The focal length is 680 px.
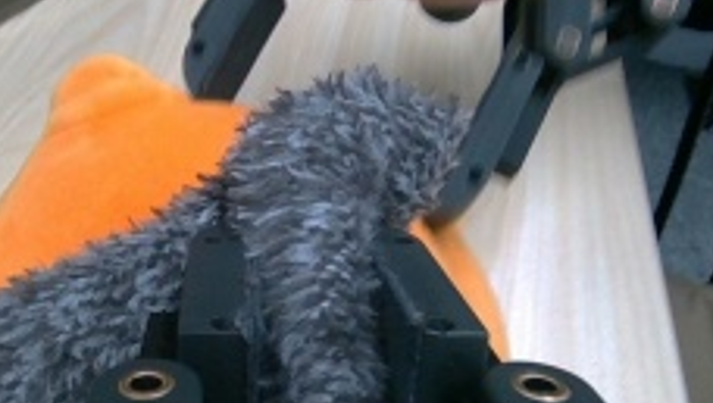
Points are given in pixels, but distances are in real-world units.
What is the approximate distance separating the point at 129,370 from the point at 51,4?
0.305 m

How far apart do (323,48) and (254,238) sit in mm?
247

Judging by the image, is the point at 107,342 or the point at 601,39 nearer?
the point at 107,342

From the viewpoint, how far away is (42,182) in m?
0.143

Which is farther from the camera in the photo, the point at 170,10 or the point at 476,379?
the point at 170,10

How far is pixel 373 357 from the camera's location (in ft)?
0.277

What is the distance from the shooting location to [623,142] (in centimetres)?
31.8

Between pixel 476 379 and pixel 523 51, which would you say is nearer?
pixel 476 379

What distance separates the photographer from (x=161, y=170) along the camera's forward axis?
13.2 centimetres

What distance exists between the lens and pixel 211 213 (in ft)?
0.333

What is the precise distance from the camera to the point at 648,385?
0.761 feet

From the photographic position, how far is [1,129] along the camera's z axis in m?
0.261

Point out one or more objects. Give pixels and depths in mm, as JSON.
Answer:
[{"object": "grey furry cloth", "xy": [314, 245], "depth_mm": 90}]

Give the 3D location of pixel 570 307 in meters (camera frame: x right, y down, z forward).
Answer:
(0.073, 0.037, 0.249)

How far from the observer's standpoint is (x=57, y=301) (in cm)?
8.7

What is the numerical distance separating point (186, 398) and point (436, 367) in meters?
0.028

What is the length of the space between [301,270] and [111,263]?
2.8cm

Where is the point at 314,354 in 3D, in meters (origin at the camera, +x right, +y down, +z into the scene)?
(-0.005, 0.018, 0.080)
